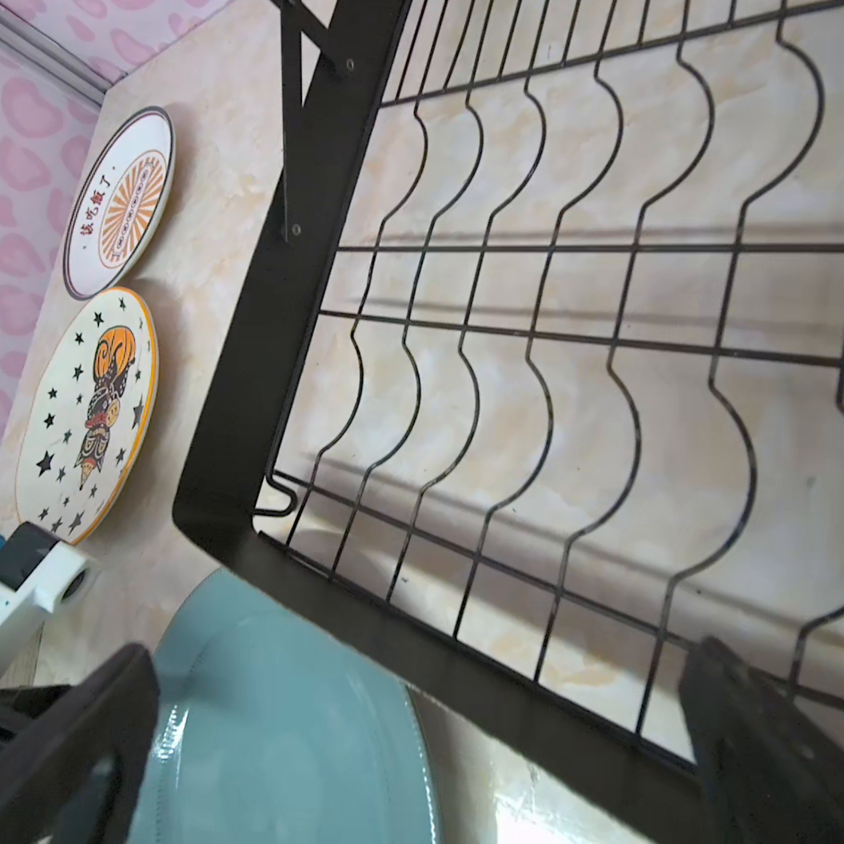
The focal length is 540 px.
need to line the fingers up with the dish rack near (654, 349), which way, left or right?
Right!
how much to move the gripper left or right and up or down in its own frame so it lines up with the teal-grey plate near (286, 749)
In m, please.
0.062 metres left, 0.199 metres down.
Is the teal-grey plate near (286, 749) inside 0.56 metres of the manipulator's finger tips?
yes
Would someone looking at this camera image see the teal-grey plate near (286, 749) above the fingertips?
No.
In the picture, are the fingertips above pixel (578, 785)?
Yes.
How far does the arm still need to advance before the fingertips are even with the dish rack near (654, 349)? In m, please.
About 0.128 metres.
